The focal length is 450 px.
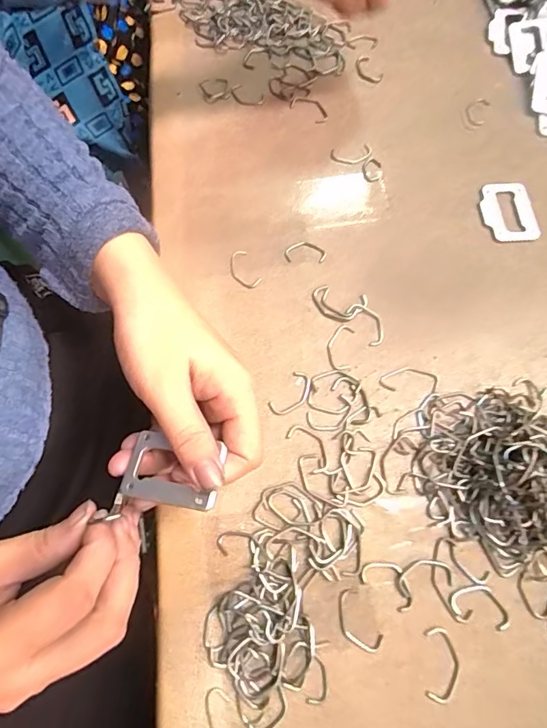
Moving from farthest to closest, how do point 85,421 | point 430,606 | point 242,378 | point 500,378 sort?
1. point 85,421
2. point 500,378
3. point 430,606
4. point 242,378

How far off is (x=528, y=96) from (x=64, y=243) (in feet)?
1.372

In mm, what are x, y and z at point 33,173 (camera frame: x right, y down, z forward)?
(-140, -112, 248)

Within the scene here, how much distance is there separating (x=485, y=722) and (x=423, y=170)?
1.215 feet

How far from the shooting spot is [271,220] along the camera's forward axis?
0.346 metres

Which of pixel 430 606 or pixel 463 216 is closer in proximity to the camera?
pixel 430 606

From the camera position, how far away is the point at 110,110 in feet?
1.609

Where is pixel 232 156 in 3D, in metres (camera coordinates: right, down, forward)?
(-0.034, -0.175, 0.362)

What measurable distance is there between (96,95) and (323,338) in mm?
401

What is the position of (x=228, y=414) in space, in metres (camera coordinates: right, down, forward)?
(-0.023, 0.024, 0.226)

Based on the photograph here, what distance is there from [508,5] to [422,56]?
3.90 inches

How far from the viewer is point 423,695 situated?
0.269m

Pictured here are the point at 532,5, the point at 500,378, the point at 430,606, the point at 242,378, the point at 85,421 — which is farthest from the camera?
the point at 532,5

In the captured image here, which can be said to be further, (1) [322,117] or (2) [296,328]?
(1) [322,117]

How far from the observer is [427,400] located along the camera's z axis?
0.313 meters

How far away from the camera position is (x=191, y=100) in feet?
1.241

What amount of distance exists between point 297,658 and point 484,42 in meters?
0.529

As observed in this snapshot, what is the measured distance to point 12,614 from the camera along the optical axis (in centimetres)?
18.8

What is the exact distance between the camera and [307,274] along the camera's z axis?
33.8 centimetres

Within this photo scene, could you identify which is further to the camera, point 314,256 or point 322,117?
point 322,117

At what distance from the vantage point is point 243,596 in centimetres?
27.4

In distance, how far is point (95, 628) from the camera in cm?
20.2

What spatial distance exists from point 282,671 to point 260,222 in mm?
291
